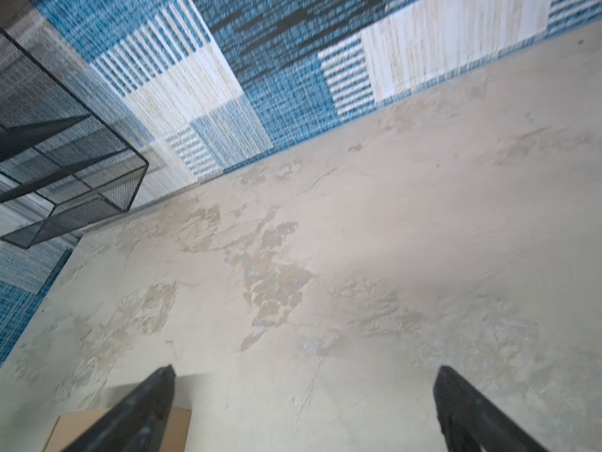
Left or right: which way must the jaws travel to line up with the box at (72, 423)?
Left.
How far is it, along the gripper's heading, from the fingertips to the box?
0.114 m.
The box: how far above or below the gripper axis, as the wrist camera sees it?
Down: 0.219 m.
